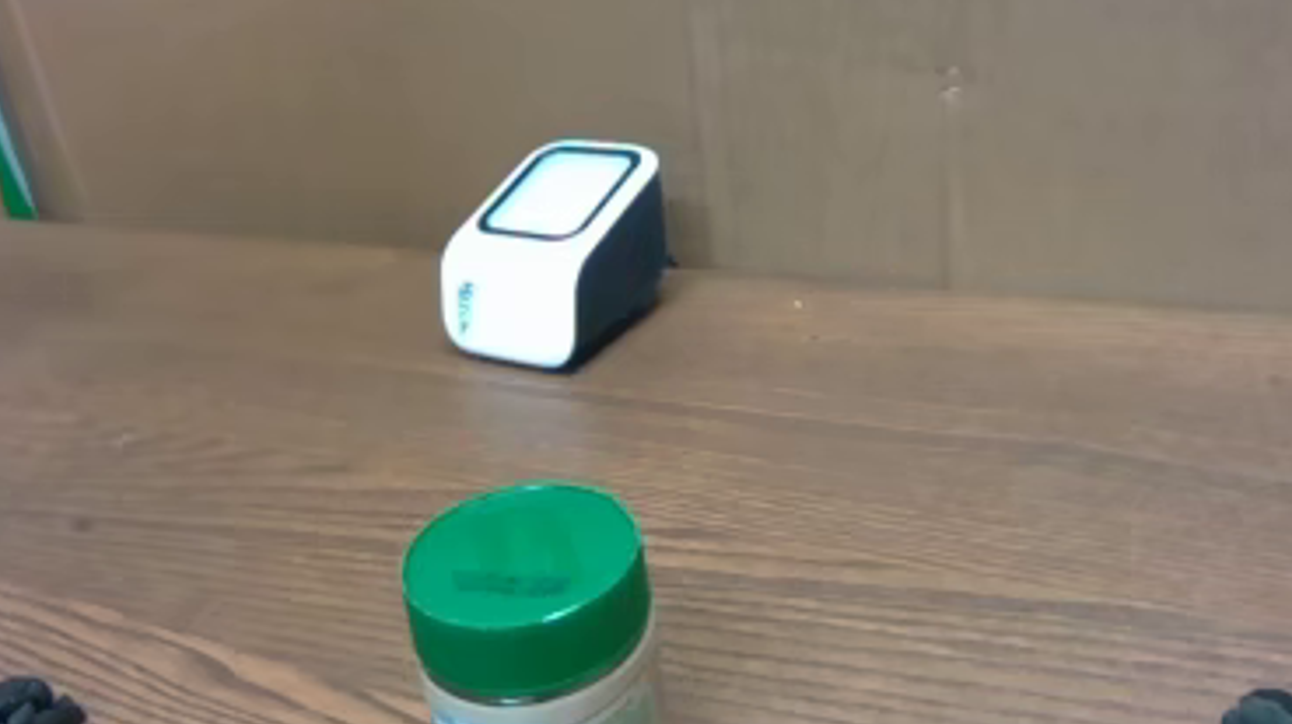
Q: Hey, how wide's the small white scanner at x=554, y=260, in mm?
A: 124 mm.
